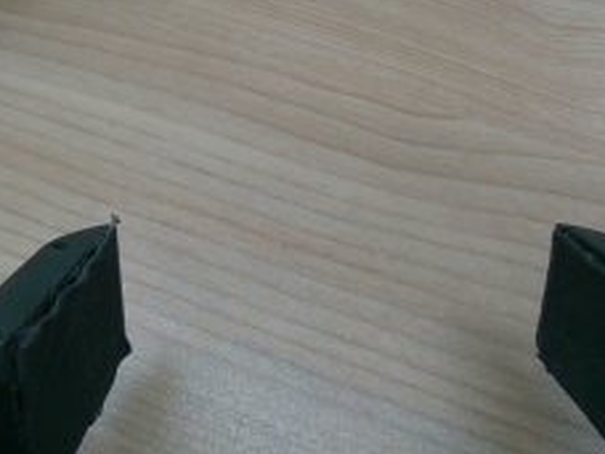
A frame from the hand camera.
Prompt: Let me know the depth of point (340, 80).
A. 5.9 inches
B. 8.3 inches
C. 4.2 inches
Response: A

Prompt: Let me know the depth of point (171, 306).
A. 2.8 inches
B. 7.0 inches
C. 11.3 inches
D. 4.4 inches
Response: D

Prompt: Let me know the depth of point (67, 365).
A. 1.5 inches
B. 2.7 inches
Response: B

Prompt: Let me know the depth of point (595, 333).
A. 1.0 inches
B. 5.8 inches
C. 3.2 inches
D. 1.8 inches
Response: C

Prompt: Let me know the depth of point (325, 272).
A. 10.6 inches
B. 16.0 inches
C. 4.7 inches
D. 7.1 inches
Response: C

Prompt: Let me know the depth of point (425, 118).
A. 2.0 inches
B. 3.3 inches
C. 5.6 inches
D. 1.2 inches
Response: C

